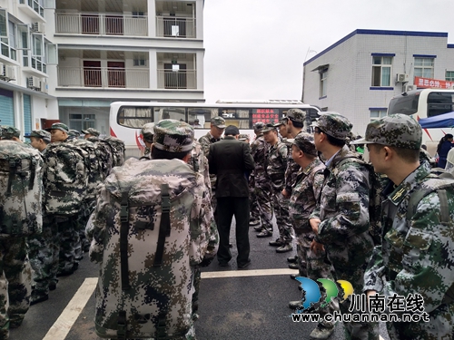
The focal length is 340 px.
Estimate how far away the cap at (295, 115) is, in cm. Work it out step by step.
Edge pixels: (286, 115), (305, 115)
Physical size ~ 22.3 cm
Apparent size = 305 - 286 = 19 px
Depth = focal length * physical size / apparent size = 340 * 22.3 / 19 = 399.1 cm
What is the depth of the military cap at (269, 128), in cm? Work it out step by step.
Edge pixels: (262, 130), (276, 128)
Physical size ~ 19.1 cm
Apparent size = sqrt((276 - 262)**2 + (130 - 128)**2) = 14 px
Depth = focal length * physical size / apparent size = 340 * 19.1 / 14 = 463.9 cm
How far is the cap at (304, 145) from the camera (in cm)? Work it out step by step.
Edge pixels: (291, 138), (316, 156)
Physical size ~ 28.5 cm
Apparent size = sqrt((316 - 291)**2 + (156 - 138)**2) = 31 px
Depth = focal length * physical size / apparent size = 340 * 28.5 / 31 = 312.6 cm
